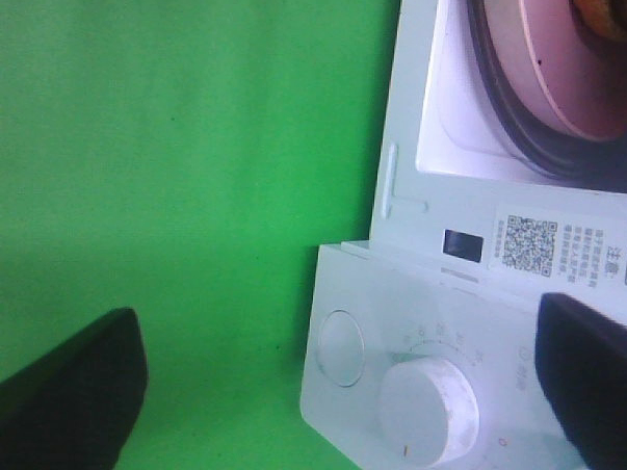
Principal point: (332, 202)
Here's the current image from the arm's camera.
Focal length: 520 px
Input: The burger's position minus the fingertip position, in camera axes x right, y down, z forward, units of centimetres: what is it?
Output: 15.8, -14.2, 17.1
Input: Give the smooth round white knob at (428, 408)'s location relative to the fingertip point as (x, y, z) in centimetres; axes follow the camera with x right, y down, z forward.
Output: 3.3, 4.1, 6.3
